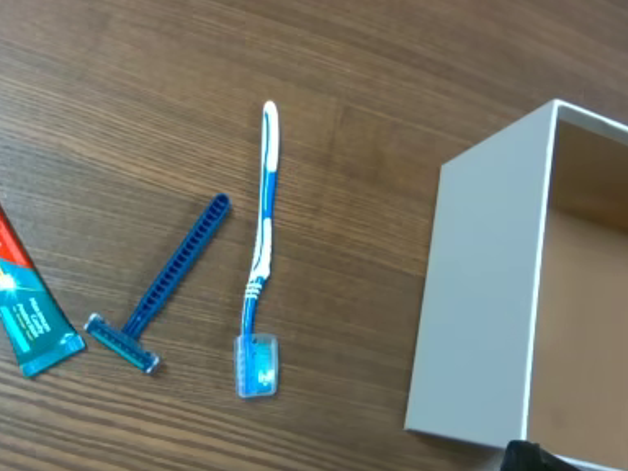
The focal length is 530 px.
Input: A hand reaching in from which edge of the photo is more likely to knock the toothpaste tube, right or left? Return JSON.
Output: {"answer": "left"}
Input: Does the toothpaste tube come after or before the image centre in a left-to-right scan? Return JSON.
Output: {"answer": "before"}
